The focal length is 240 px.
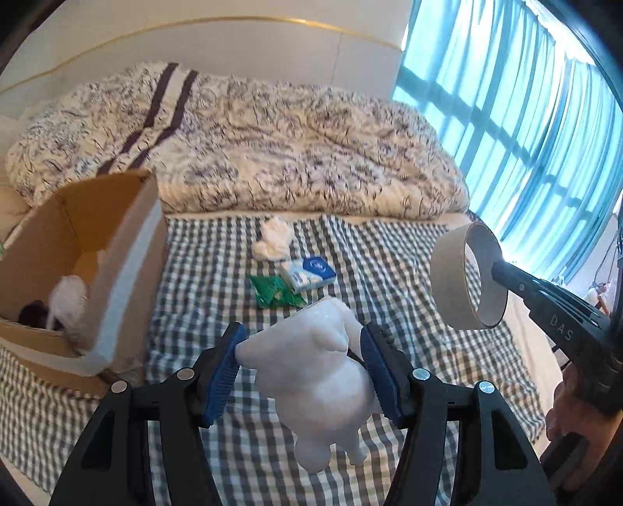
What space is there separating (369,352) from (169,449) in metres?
0.084

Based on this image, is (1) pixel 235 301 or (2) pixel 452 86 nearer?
(1) pixel 235 301

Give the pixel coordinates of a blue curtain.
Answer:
(518, 117)

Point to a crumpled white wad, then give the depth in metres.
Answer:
[275,239], 0.368 metres

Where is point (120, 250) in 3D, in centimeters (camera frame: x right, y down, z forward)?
(-17.1, -1.6, 17.9)

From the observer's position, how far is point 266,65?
2.606ft

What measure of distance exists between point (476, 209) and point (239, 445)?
223.4cm

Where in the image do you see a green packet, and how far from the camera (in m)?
(275, 292), 0.307 m

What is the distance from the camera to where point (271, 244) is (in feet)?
1.191

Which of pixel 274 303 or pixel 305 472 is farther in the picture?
pixel 274 303

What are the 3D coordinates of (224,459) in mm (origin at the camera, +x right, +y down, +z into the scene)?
(-78, 194, 174)

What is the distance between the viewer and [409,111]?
64.6cm

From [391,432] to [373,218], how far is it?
427 millimetres

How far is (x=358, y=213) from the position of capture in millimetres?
501

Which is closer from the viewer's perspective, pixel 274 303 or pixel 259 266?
pixel 274 303

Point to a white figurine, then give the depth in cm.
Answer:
[315, 385], 7.4 cm

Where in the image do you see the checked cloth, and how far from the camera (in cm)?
(389, 273), 40.4 cm

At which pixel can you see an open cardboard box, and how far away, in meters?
[129,249], 0.198 meters

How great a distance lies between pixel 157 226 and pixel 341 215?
36.2 centimetres

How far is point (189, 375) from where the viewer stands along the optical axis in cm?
7.0

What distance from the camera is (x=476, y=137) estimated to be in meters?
1.141

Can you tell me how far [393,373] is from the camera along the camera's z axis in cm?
7.3

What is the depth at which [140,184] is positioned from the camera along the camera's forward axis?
0.911 feet
